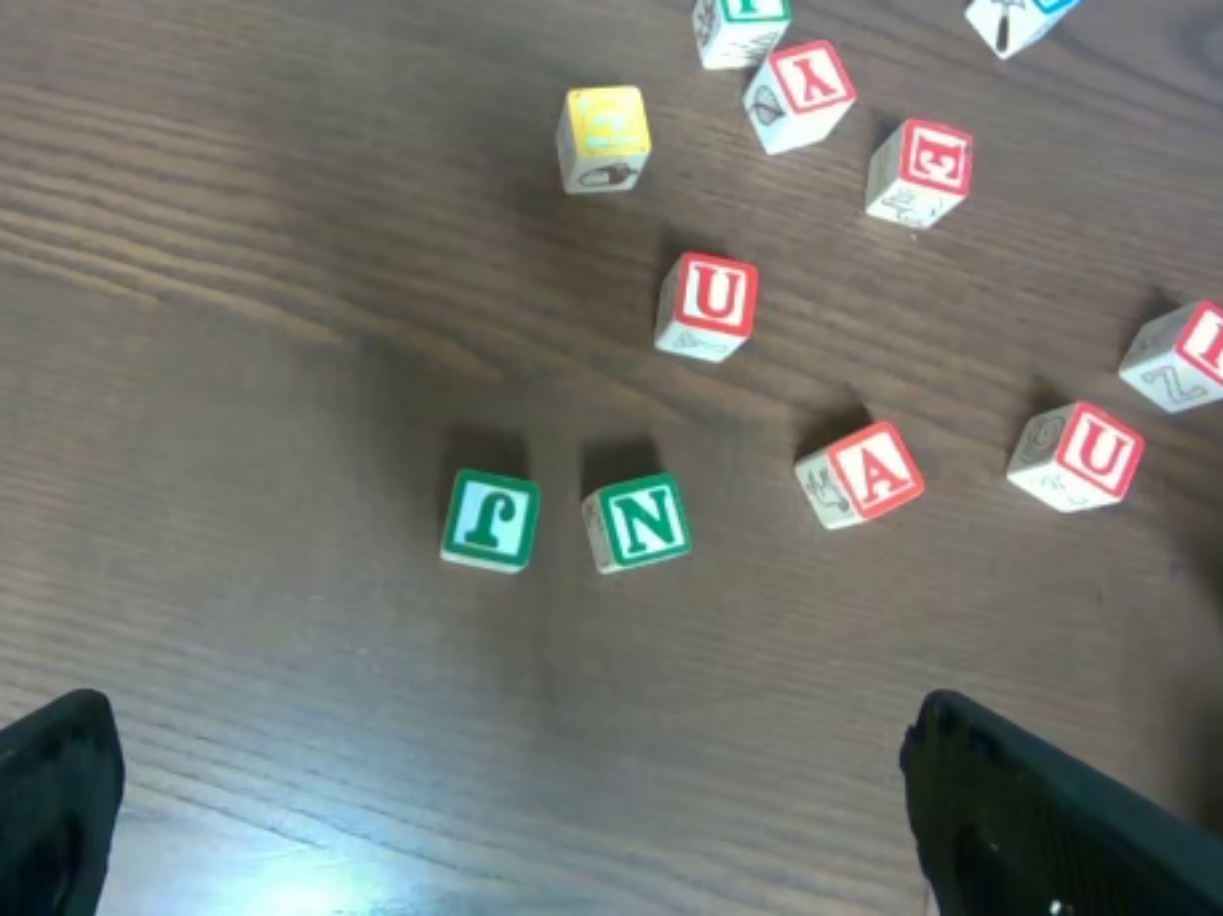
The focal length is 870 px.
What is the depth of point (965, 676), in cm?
33.9
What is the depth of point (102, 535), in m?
0.320
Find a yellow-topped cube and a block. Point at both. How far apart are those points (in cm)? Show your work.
Yellow-topped cube: at (602, 137), depth ≈ 34.7 cm
Block: at (1189, 359), depth ≈ 34.6 cm
Gap across the image ≈ 25.3 cm
Depth gap = 34.7 - 34.6 = 0.1 cm
Straight-line distance = sqrt(gap across the image^2 + depth gap^2) = sqrt(25.3^2 + 0.1^2) = 25.3 cm
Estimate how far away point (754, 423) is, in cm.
35.5
